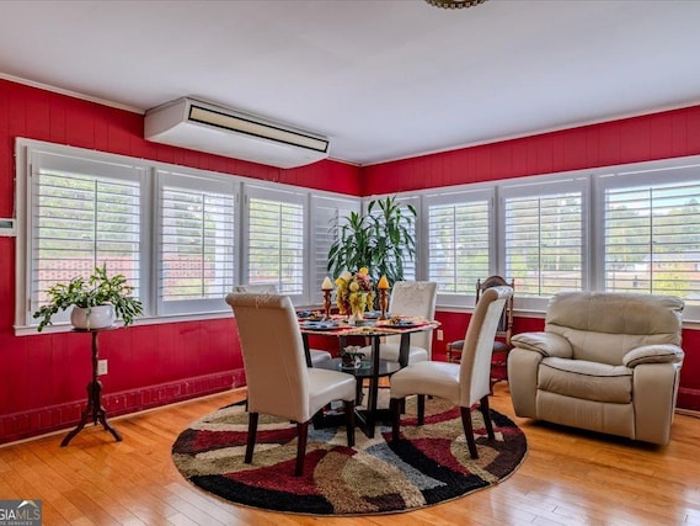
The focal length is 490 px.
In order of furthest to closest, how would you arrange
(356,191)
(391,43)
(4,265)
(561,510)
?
(356,191) → (4,265) → (391,43) → (561,510)

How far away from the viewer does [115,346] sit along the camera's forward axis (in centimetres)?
397

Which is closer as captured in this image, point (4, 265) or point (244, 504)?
point (244, 504)

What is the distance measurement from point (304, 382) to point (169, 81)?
236 cm

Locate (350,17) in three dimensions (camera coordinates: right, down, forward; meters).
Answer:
(0.00, -1.30, 2.58)

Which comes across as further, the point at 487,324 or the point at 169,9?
the point at 487,324

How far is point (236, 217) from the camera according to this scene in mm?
4825

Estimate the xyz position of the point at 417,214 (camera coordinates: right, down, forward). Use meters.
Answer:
(0.81, -0.57, 5.77)

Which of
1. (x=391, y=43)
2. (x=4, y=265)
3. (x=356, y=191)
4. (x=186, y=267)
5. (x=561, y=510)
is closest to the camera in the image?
(x=561, y=510)

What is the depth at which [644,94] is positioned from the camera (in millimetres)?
3751

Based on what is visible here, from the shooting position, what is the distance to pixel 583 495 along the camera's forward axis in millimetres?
2518

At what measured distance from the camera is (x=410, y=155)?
5.85 metres

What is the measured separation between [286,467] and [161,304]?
6.71 ft

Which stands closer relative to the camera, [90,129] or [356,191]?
[90,129]

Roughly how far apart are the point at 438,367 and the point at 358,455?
762 mm

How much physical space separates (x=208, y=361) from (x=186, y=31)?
2945 millimetres

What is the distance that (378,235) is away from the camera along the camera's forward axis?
219 inches

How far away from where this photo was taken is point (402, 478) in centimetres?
271

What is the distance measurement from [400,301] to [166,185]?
2.34 meters

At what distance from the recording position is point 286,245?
17.4 ft

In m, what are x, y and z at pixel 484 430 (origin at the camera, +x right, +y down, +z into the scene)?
(0.96, 1.20, 3.46)

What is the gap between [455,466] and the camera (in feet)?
9.35

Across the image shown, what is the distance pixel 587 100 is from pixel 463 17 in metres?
1.88
